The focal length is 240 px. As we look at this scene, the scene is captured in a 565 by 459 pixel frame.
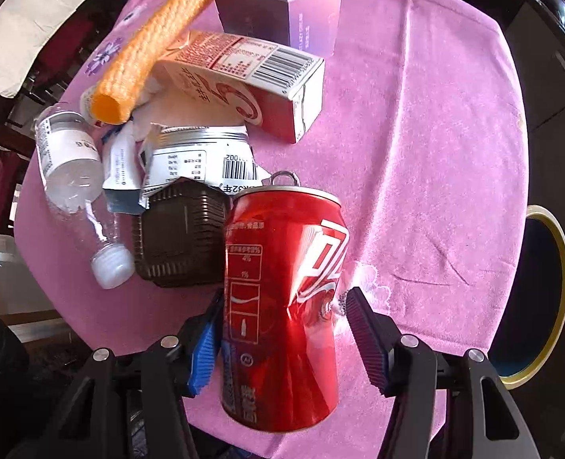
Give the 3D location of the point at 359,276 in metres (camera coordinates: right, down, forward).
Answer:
(0.049, 0.030, 0.147)

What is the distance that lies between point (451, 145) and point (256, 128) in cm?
15.3

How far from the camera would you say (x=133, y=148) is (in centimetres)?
14.1

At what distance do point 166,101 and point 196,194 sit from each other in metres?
0.115

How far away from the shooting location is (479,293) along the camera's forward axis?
135 millimetres

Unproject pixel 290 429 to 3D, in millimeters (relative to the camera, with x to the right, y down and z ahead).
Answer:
(3, 86, 79)

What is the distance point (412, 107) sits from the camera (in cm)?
15.7

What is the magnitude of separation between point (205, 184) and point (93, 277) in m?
0.146

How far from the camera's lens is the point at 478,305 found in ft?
0.439

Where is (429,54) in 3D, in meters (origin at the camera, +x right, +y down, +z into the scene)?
(0.145, -0.176, 0.162)

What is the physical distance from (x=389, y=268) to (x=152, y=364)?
0.460 ft

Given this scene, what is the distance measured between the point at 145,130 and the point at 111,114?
70mm

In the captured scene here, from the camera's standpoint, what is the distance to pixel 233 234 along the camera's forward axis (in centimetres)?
9.8

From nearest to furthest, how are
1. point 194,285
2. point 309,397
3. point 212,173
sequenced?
point 309,397 → point 212,173 → point 194,285

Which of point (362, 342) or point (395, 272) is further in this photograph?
point (395, 272)

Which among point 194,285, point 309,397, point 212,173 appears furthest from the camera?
point 194,285

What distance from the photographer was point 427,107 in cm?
15.6

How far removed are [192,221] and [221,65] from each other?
94 millimetres

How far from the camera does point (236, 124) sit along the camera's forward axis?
0.166 m

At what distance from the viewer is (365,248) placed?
0.149m

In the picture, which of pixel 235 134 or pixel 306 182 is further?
pixel 306 182

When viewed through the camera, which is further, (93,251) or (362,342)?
(93,251)

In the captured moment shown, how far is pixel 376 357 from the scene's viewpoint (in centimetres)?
7.3
